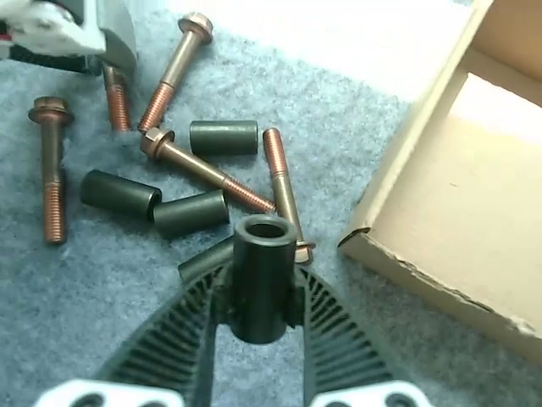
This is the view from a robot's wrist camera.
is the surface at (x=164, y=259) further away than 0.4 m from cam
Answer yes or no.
no
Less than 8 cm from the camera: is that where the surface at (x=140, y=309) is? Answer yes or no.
no
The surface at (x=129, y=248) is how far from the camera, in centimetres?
about 19.0 cm
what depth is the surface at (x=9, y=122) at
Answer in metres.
about 0.205 m
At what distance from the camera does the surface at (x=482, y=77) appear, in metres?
about 0.227 m
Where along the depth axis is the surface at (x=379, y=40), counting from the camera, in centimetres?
about 23.3 cm
